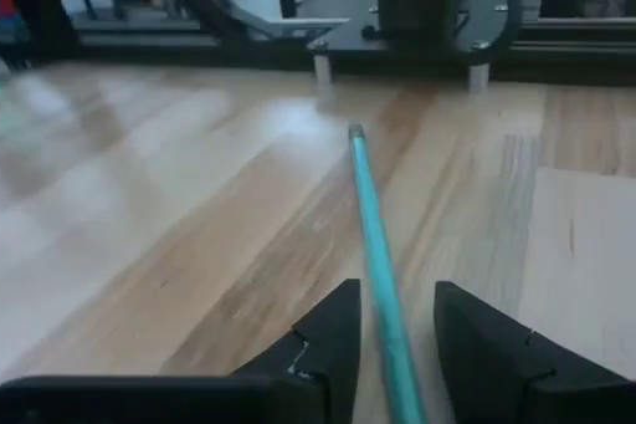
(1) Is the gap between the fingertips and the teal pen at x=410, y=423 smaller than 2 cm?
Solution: No
